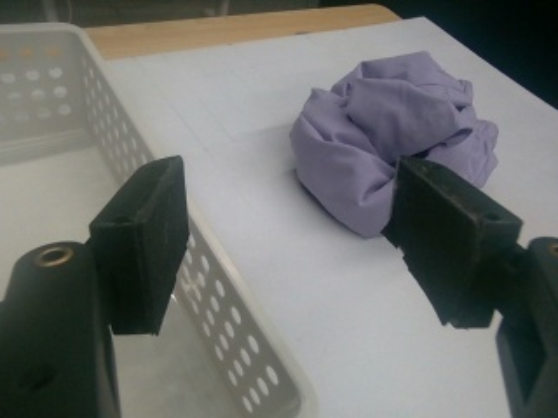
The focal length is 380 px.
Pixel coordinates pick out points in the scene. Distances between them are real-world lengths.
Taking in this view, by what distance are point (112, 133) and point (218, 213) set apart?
9.4 cm

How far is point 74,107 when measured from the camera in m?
0.29

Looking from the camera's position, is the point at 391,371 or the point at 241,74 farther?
the point at 241,74

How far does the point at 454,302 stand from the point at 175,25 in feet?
1.69

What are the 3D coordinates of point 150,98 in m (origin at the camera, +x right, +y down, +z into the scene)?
(-0.123, -0.106, 0.360)

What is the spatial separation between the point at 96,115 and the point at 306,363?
22.5 cm

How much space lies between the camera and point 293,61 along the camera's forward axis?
0.47 m

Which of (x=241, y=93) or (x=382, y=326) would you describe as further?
(x=241, y=93)

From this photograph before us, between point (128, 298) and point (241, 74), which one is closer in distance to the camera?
point (128, 298)

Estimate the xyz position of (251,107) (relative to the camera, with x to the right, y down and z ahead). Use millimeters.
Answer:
(-28, -105, 388)

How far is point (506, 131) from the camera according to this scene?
48.5 centimetres

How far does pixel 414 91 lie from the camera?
0.27 meters

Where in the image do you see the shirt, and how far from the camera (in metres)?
(393,131), 0.279 metres

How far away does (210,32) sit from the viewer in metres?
0.50

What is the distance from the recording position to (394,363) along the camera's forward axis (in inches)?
9.84

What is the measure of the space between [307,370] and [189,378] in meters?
0.07

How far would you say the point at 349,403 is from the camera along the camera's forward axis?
22.9 cm

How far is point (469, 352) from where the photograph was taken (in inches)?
10.59
